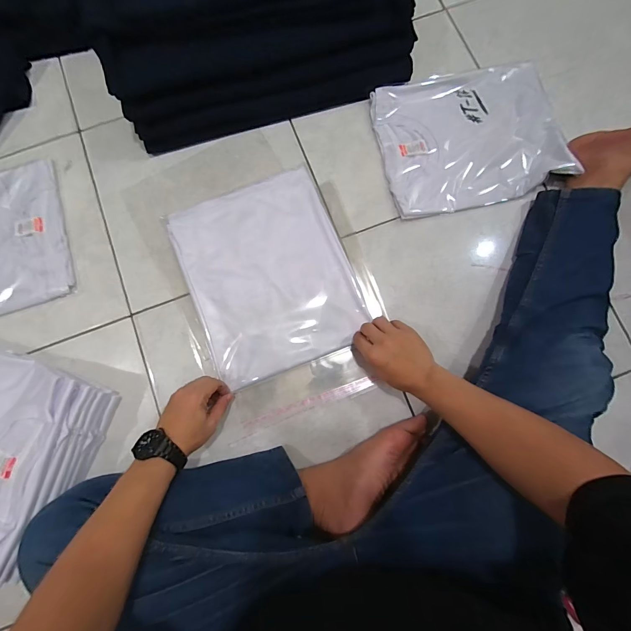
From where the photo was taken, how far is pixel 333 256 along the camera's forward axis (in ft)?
1.852

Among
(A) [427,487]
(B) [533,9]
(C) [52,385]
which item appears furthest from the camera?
(B) [533,9]

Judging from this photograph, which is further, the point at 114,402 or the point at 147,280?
the point at 147,280

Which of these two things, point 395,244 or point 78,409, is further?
point 395,244

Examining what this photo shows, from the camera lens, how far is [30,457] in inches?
17.09

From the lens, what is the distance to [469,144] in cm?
58.6

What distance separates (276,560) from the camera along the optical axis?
0.382m

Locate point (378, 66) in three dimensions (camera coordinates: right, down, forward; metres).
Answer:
(0.115, -0.455, 0.573)

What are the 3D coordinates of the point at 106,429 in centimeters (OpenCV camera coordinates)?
(-34.5, 18.8, 51.8)

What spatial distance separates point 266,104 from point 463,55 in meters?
0.405

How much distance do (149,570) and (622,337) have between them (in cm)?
77.9

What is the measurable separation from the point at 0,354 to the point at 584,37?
1211mm

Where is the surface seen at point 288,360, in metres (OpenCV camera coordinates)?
(-0.046, 0.077, 0.534)

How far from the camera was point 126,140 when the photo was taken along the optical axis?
2.002 feet

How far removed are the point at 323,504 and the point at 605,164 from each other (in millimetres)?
693

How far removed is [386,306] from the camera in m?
0.550

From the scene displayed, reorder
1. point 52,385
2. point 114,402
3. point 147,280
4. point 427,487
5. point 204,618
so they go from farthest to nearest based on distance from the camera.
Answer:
point 147,280
point 114,402
point 52,385
point 427,487
point 204,618

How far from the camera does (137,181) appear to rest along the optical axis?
595mm

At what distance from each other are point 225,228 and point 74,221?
28.3 cm

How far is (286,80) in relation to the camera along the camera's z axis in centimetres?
57.1

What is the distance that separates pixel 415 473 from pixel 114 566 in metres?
0.356

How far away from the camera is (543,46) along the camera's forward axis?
2.082ft

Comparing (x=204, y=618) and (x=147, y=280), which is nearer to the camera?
(x=204, y=618)
